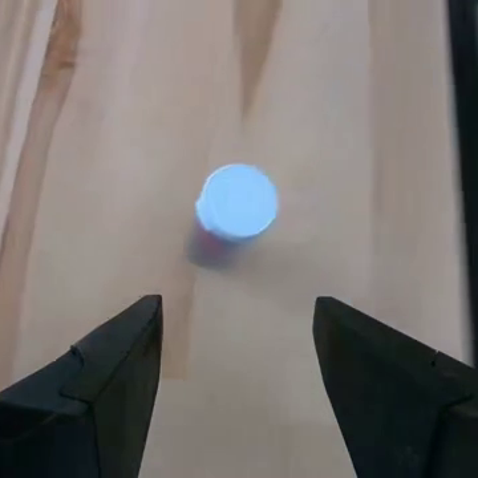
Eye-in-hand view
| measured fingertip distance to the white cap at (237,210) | 1.8 inches |
